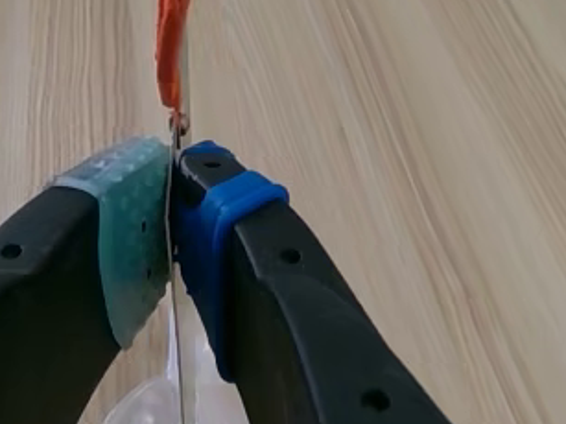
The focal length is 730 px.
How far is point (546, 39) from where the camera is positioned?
1.984 ft

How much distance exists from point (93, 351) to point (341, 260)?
36.3 cm

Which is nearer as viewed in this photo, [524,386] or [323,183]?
[524,386]

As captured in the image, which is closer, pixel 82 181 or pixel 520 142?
pixel 82 181

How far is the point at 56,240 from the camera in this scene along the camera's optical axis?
0.090 metres

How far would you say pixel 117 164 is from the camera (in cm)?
10.9

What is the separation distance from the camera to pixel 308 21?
1.943 feet

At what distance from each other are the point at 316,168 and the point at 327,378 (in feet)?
1.427

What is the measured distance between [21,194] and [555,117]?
0.392m

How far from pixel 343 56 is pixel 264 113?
0.091 meters

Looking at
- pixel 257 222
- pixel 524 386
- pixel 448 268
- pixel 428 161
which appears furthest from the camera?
pixel 428 161

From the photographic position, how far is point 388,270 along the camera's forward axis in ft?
1.509

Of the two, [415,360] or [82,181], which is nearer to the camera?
[82,181]

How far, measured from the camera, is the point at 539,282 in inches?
18.23

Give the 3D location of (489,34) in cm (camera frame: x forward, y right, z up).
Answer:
(60.2, 17.2, 14.9)

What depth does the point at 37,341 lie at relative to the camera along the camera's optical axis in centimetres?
8.5

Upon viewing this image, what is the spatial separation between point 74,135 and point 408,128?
0.789 ft

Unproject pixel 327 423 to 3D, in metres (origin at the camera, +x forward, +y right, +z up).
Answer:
(0.065, 0.004, -0.018)

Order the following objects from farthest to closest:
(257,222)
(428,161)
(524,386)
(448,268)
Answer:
(428,161), (448,268), (524,386), (257,222)

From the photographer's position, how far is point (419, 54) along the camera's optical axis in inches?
22.86

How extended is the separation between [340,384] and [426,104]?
50.0 cm

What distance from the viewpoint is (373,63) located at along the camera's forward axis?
1.865 ft

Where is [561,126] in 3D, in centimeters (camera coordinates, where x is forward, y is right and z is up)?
(54.6, 20.8, 6.5)
